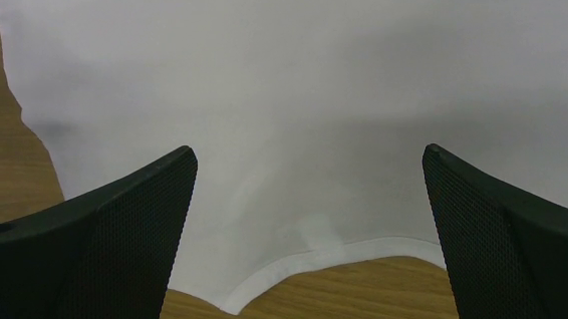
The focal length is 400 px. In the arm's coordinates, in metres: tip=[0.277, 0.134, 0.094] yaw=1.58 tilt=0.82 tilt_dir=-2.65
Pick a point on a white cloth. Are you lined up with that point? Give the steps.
White cloth: pixel (303, 19)
Where the gripper would land if lowered vertically: (375, 114)
Gap right in the picture ≈ -0.043 m
Gap up in the picture ≈ 0.053 m
Picture right, in the arm's axes = (cos(yaw), sin(yaw)) = (cos(1.58), sin(1.58)) = (-0.009, 1.000)
Picture up, in the arm's axes = (-sin(yaw), cos(yaw)) = (-1.000, -0.009)
Move = gap right × picture right + gap up × picture up = -0.043 × (-0.009, 1.000) + 0.053 × (-1.000, -0.009) = (-0.053, -0.043) m
New position = tip + move = (0.277, 0.134) + (-0.053, -0.043) = (0.224, 0.091) m
Distance to move = √((-0.053)² + (-0.043)²) = 0.068 m
Lined up (within 0.02 m)? 0.068 ≥ 0.02, so no
